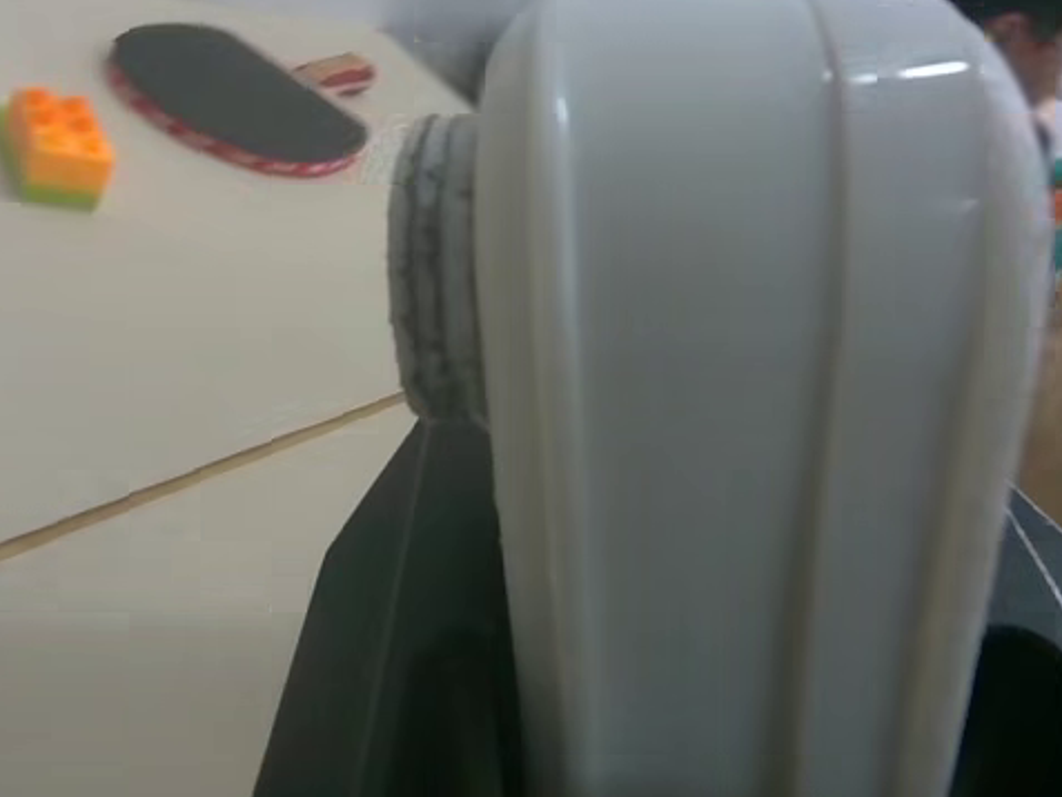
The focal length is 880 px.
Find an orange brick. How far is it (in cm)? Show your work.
Pixel: (50, 141)
Edge pixels: (10, 140), (105, 140)
Size in the image = 105 - 10 = 95 px
True size ≈ 3.6 cm
Distance from the camera = focal length * true size / size in the image = 880 * 3.6 / 95 = 33.3 cm
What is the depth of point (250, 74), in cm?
49.8
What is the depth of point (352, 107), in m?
0.55
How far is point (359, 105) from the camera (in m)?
0.56
